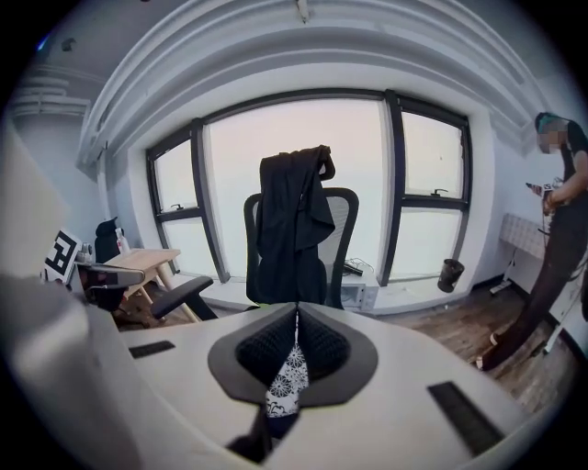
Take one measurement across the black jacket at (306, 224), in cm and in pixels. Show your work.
Real span: about 31.6 cm
Opposite edges: (257, 223), (334, 225)
Apparent span = sqrt((334 - 257)^2 + (225 - 223)^2) = 77 px
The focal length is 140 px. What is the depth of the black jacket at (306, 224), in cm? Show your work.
Depth = focal length * real span / apparent span = 140 * 31.6 / 77 = 57.5 cm
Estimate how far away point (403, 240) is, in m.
1.041
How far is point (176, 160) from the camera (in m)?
1.083
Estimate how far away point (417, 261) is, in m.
1.075
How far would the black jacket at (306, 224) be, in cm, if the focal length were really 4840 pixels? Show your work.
Depth = focal length * real span / apparent span = 4840 * 31.6 / 77 = 1986.3 cm
